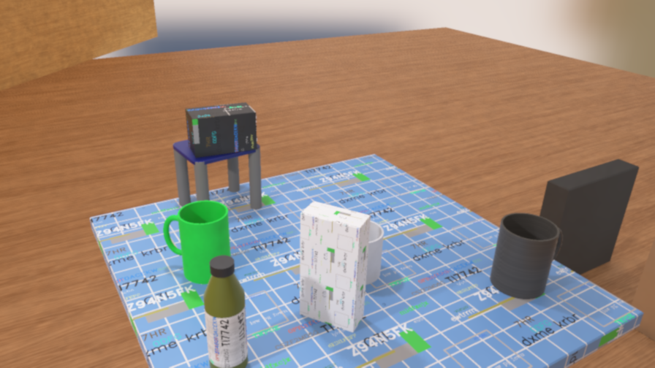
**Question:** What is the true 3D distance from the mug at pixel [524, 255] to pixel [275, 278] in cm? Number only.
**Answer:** 40.4

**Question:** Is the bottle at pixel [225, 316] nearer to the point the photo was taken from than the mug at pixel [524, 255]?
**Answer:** Yep

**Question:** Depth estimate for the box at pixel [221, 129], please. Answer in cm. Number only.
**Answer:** 100.6

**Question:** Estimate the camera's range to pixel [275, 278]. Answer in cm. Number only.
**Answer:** 90.4

